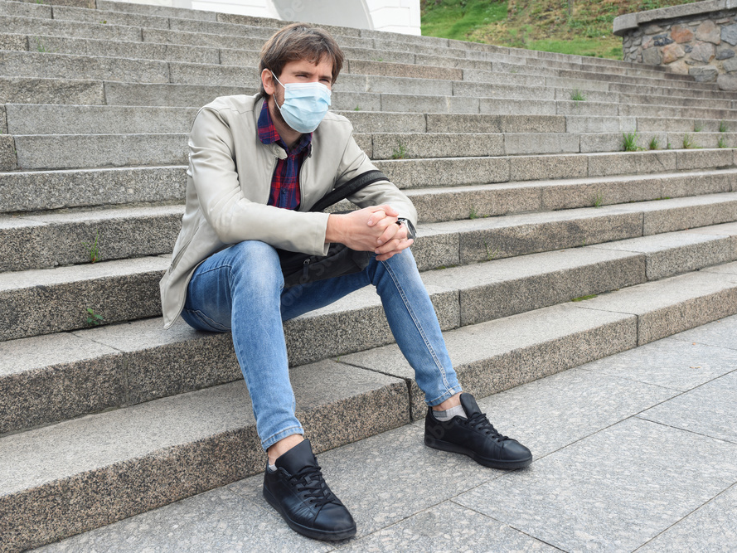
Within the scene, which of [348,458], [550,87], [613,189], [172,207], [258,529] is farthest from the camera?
[550,87]

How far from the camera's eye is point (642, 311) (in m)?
3.80

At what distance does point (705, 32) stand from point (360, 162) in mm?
10521

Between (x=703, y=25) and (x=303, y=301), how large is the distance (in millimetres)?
11014

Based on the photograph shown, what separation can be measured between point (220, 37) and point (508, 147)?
289cm

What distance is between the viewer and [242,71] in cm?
558

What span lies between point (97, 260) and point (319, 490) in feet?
5.49

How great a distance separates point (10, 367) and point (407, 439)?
1.40m

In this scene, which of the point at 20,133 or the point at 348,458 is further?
the point at 20,133

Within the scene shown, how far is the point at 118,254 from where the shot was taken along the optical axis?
126 inches

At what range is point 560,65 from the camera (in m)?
9.81

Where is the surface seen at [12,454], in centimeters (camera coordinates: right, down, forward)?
(-106, 53, 211)

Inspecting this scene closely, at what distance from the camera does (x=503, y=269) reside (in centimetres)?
396

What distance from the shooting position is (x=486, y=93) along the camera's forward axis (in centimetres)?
718

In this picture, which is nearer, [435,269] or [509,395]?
[509,395]

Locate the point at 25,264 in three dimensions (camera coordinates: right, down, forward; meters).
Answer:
(-1.43, -0.05, 2.95)

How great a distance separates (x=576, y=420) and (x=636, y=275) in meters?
1.94

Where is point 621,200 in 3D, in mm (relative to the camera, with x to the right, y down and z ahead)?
(2065, -623, 5653)

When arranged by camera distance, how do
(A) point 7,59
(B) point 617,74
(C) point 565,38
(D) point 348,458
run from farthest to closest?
1. (C) point 565,38
2. (B) point 617,74
3. (A) point 7,59
4. (D) point 348,458

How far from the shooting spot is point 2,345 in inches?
99.5

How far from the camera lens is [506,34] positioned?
900 inches

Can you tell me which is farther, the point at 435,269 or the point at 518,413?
the point at 435,269

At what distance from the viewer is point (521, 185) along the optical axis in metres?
5.17
